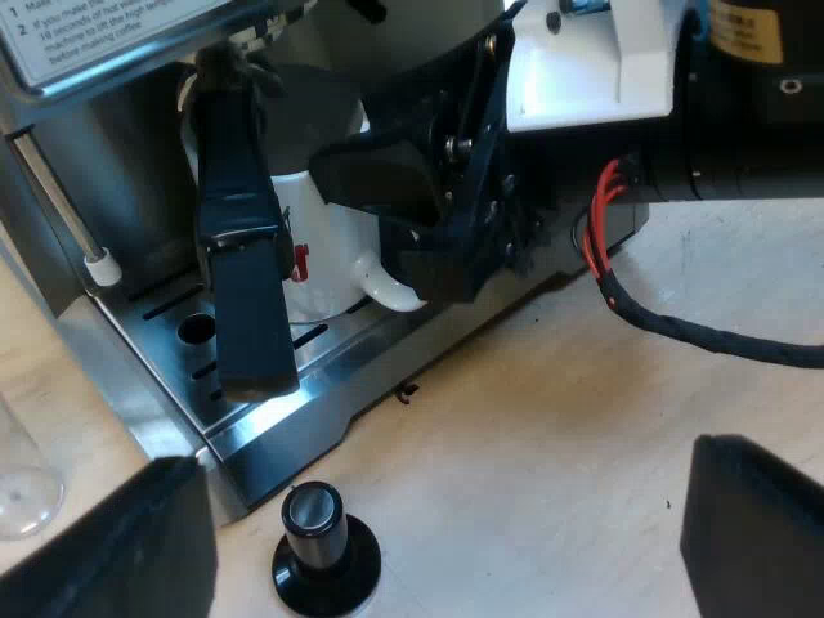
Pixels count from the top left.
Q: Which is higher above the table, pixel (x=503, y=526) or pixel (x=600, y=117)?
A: Pixel (x=600, y=117).
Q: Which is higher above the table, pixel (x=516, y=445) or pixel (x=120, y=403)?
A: Pixel (x=120, y=403).
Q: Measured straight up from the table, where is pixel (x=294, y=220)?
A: About 12 centimetres.
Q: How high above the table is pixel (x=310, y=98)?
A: About 15 centimetres.
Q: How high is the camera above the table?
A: About 36 centimetres.
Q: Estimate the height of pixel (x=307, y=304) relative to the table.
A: About 7 centimetres.
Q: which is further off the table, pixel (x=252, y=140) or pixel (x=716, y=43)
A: Pixel (x=716, y=43).
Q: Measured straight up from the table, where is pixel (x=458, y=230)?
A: About 20 centimetres.
